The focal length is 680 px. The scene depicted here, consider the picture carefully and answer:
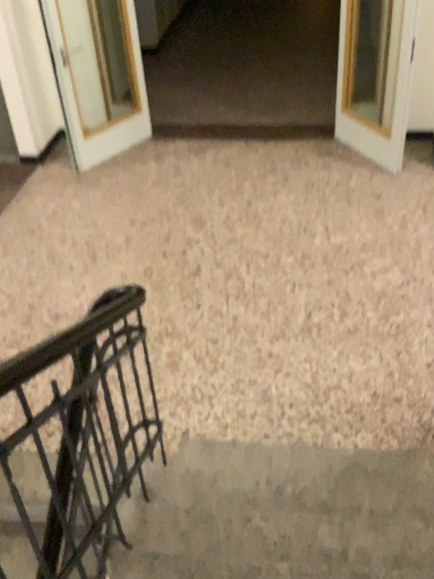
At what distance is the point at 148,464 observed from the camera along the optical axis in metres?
2.96

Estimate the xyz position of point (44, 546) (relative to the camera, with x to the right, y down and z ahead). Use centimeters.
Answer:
(-57, 86, 224)

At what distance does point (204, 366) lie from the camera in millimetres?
3890

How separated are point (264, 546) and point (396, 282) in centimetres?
251

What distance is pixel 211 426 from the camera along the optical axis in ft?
11.3

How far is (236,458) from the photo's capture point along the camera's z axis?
10.1 ft

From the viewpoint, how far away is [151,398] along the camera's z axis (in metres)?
2.50

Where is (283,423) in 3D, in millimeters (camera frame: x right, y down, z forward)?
(343, 692, 3450)

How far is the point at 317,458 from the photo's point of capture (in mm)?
3061

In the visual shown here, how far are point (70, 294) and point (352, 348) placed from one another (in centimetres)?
188

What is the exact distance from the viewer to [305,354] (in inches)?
154

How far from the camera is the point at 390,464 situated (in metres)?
2.97

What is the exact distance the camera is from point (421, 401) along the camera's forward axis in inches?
138

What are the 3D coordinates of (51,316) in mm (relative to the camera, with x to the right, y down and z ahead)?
(-1054, 176, 4352)

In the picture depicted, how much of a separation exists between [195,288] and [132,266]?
53cm
